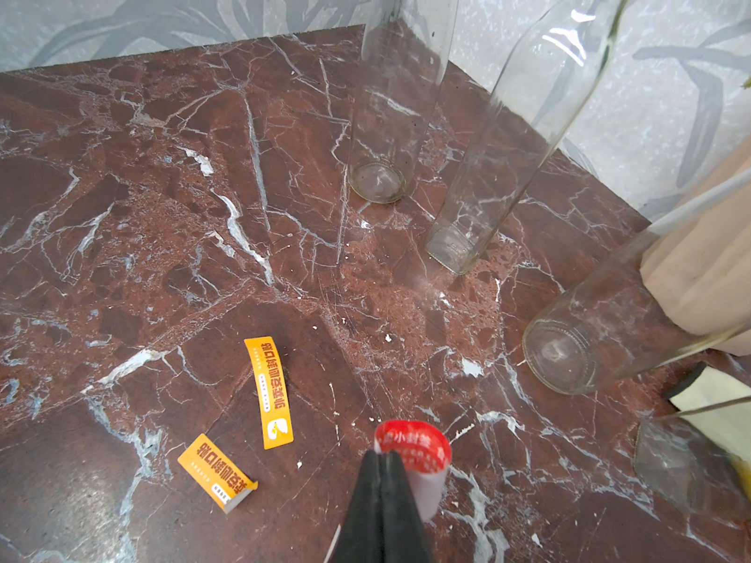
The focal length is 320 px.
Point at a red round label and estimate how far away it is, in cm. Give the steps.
Position in the image: (412, 438)
Opposite edges: (375, 439), (451, 452)
Size in pixels = √((451 - 375)² + (452 - 439)²) = 77 px
True size ≈ 2.5 cm
Distance from the camera = focal length × true size / size in pixels = 320 × 2.5 / 77 = 10.4 cm
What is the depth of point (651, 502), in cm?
25.4
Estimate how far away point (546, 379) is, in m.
0.285
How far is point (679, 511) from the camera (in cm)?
25.4
